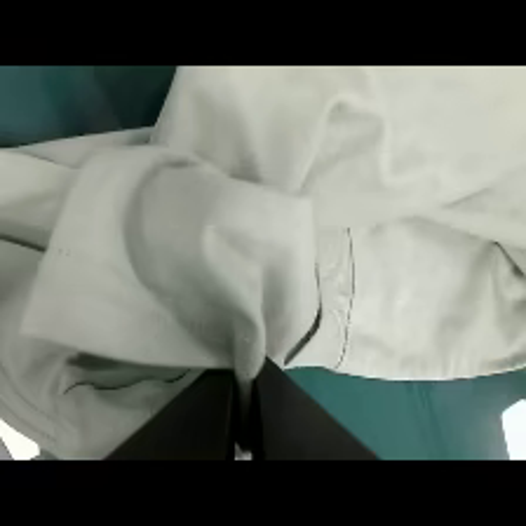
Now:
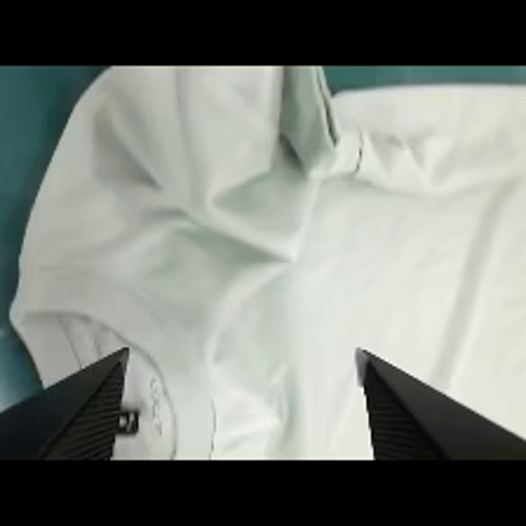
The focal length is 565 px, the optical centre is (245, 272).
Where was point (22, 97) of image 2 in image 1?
out of view
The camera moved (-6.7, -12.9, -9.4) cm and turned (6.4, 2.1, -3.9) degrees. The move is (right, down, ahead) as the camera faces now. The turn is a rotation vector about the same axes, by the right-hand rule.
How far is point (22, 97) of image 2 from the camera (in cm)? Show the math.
Same point in image 1: out of view, so can't triangulate
Estimated depth: about 28.9 cm
